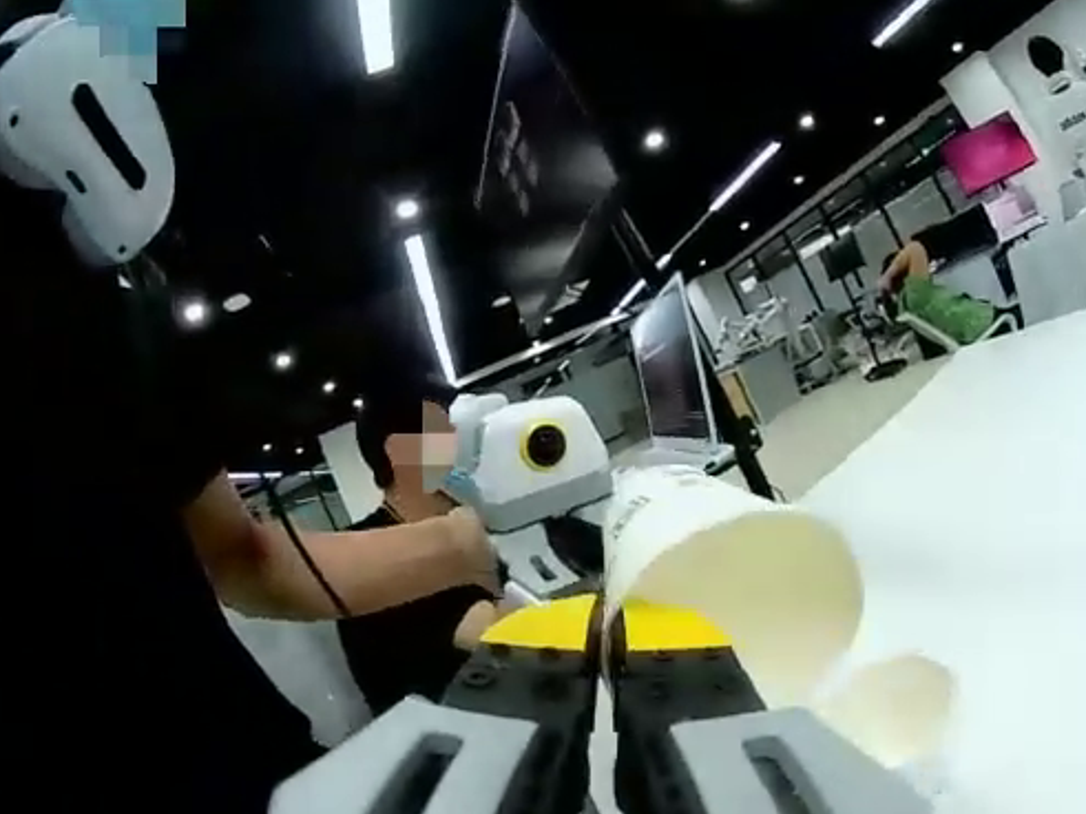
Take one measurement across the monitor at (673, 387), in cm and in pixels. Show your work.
Physical size: about 23.8 cm
Edge pixels: (656, 296), (685, 444)
Size in pixels = sqrt((685 - 656)^2 + (444 - 296)^2) = 151 px
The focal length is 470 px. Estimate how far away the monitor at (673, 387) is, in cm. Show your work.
Depth = focal length * physical size / size in pixels = 470 * 23.8 / 151 = 74.1 cm
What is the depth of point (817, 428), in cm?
353.5
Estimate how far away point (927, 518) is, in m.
0.425
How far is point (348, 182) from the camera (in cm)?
214.3
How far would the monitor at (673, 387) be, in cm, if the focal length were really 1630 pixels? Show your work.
Depth = focal length * physical size / size in pixels = 1630 * 23.8 / 151 = 256.9 cm
